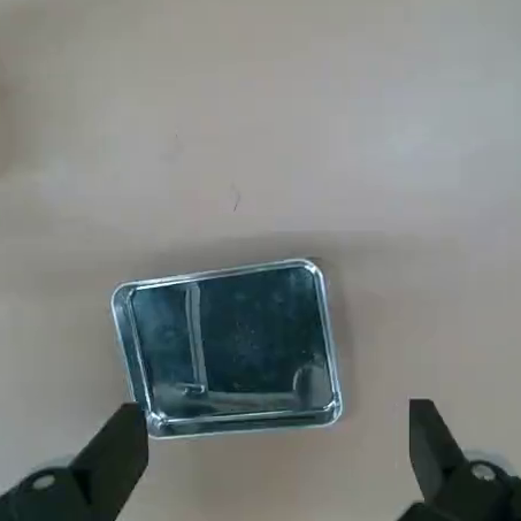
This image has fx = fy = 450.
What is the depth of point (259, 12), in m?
0.496
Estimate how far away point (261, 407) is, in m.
0.554
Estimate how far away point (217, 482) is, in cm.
58.1
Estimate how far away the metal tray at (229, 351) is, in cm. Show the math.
Actual size ≈ 26.7 cm
Edges: (127, 367), (332, 339)
Size in pixels = √((332 − 127)² + (367 − 339)²) = 207 px
Depth = focal length × actual size / size in pixels = 450 × 26.7 / 207 = 58.0 cm
